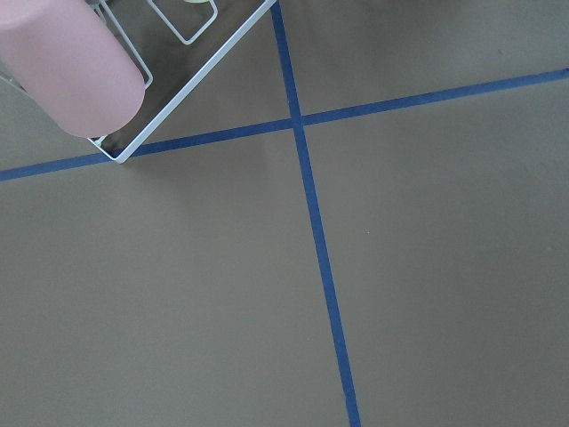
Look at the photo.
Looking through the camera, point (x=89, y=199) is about 39.0 centimetres away.
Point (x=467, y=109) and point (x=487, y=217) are 10.4 centimetres apart.
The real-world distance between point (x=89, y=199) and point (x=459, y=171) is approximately 34.9 centimetres.
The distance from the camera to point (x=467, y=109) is 39.5 centimetres.
